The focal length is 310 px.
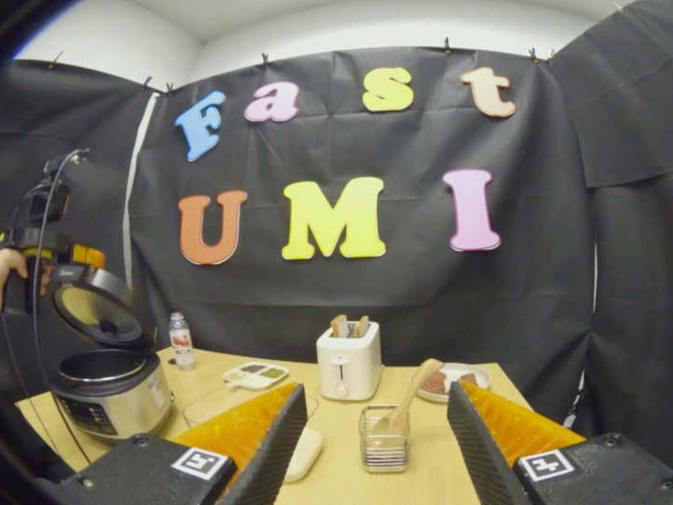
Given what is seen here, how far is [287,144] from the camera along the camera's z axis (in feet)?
3.562

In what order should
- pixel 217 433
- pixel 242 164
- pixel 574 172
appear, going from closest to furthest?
pixel 217 433, pixel 574 172, pixel 242 164

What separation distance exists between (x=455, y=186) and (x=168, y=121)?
1.359 metres

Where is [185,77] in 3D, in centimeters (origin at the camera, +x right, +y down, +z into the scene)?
(-90.9, -114.0, 128.1)

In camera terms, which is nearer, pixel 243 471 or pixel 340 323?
pixel 243 471

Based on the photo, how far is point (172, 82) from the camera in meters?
1.270

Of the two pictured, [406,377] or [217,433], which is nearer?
[217,433]

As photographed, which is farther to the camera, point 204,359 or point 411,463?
point 204,359

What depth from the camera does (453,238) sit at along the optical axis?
91.3cm

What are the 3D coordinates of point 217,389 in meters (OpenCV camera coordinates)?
(-0.319, 0.387, 0.656)

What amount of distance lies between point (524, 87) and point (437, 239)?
869 mm

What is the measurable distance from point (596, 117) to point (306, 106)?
113.1 cm

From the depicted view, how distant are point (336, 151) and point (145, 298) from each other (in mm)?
1043

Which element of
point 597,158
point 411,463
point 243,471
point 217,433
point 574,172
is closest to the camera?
point 243,471

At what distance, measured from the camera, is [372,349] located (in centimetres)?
65.7

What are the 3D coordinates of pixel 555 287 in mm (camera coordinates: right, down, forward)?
(732, 124, 815)

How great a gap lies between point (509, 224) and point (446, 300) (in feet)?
1.187

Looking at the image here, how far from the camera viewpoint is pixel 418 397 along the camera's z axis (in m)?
0.605

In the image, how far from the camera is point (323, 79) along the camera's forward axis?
1088mm

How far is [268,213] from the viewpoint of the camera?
106.8cm

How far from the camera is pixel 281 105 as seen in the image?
111.1 cm

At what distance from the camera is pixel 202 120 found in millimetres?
1170

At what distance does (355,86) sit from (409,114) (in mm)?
269
